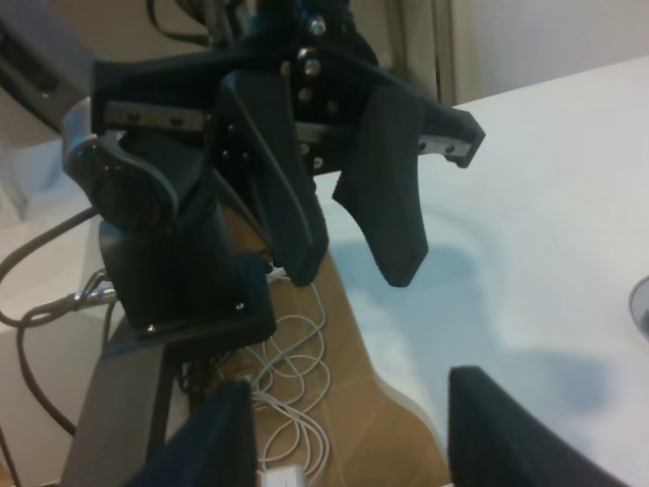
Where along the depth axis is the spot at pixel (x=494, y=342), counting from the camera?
45.9 centimetres
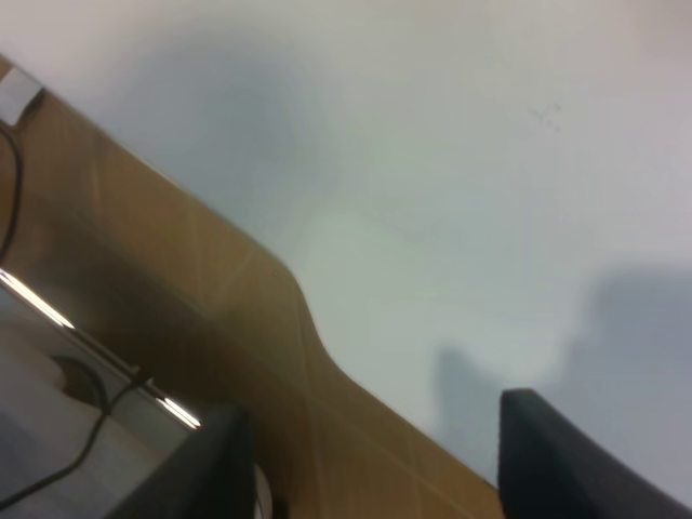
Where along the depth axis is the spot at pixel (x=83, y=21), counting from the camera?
34.1 centimetres
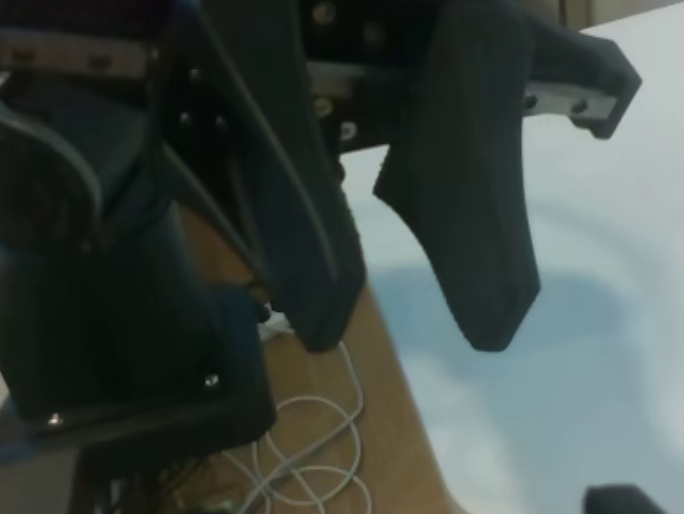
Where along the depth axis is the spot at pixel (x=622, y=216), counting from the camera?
58.4 centimetres
